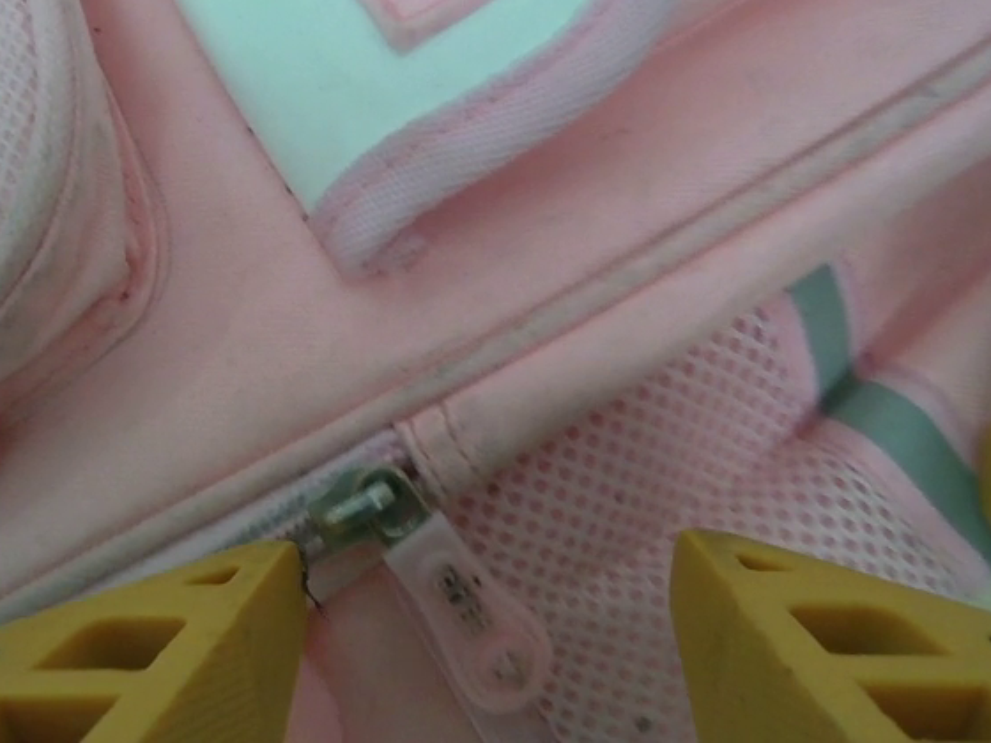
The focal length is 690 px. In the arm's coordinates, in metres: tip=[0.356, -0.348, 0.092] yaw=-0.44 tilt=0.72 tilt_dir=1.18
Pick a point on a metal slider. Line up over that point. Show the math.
Metal slider: pixel (360, 510)
Spot straight below the gripper: (483, 561)
Offset right in the image: about -0.017 m
Offset up in the image: about 0.008 m
Image right, in the arm's axes = (cos(yaw), sin(yaw)) = (cos(-0.44), sin(-0.44)) = (0.905, -0.426)
Image up, in the arm's axes = (-sin(yaw), cos(yaw)) = (0.426, 0.905)
Move = offset right * image right + offset up * image up = -0.017 * (0.905, -0.426) + 0.008 * (0.426, 0.905) = (-0.012, 0.014) m
Goal = tip + move = (0.356, -0.348) + (-0.012, 0.014) = (0.344, -0.334) m
Length of the move = sqrt((-0.012)^2 + 0.014^2) = 0.018 m
Already lined up (within 0.02 m)? 0.018 < 0.02, so yes
